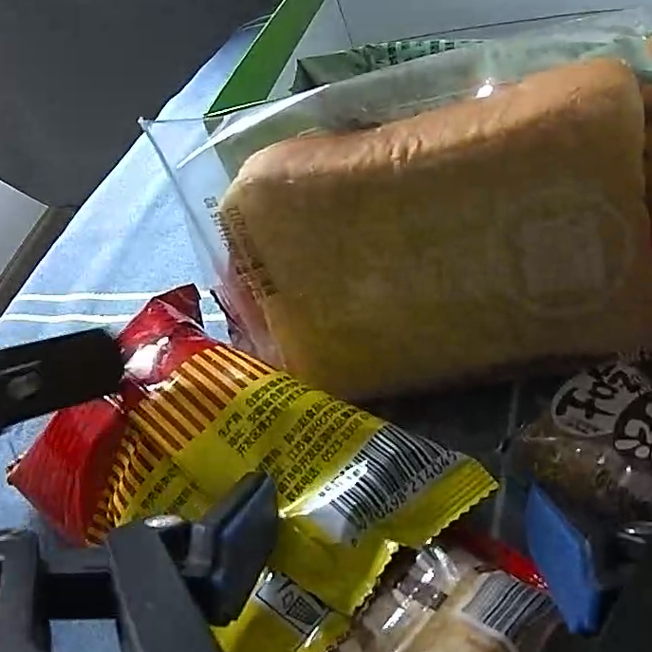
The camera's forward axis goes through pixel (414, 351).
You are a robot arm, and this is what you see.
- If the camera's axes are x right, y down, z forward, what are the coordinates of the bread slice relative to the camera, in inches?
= (0.6, -0.8, 6.3)
